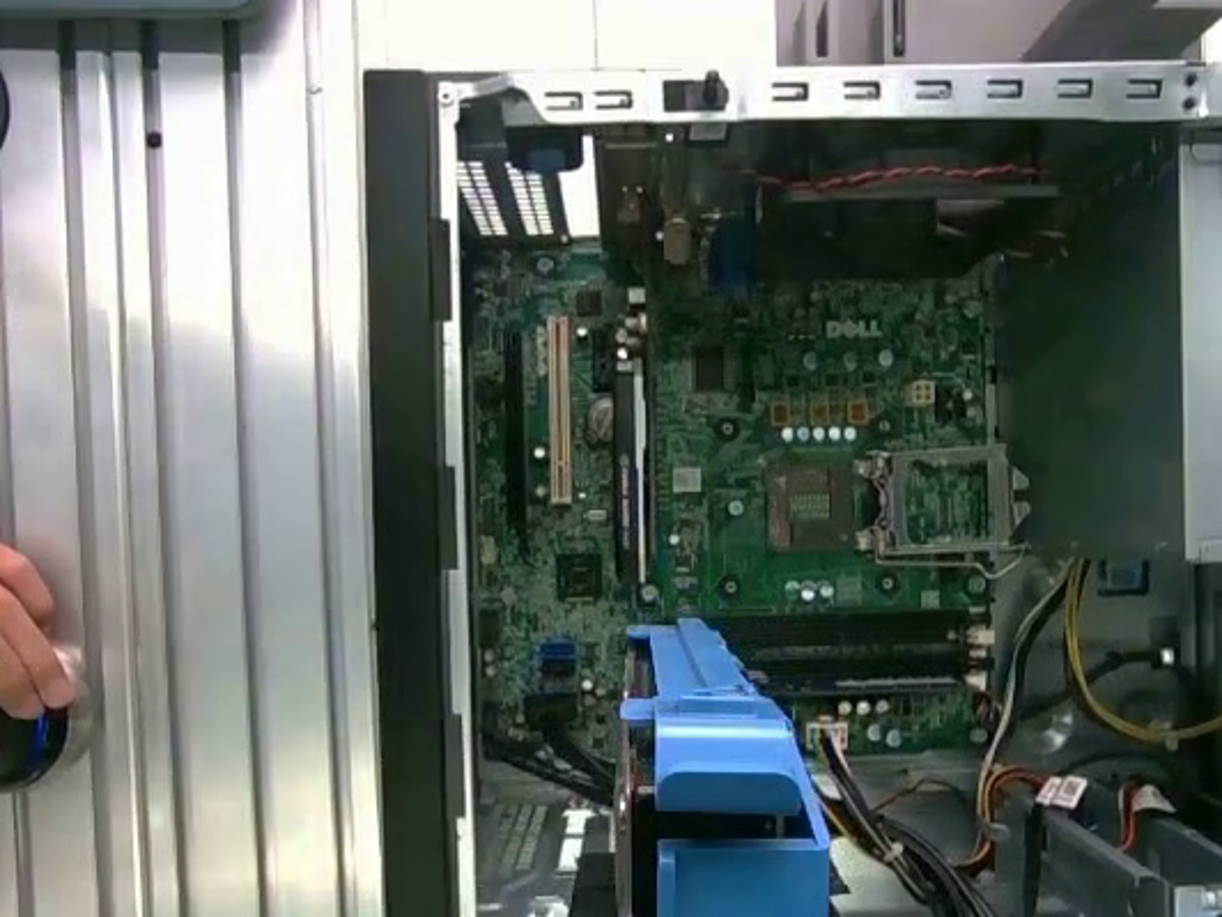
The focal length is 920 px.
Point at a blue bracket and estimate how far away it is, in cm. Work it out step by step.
Location: (740, 902)
Opposite edges: (659, 849), (826, 833)
Size in the image = √((826 − 659)² + (849 − 833)²) = 168 px
Physical size ≈ 2.1 cm
Depth = focal length × physical size / size in the image = 920 × 2.1 / 168 = 11.5 cm
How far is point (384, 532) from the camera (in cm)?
27.4
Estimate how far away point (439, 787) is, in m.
0.275
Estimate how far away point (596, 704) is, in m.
0.431
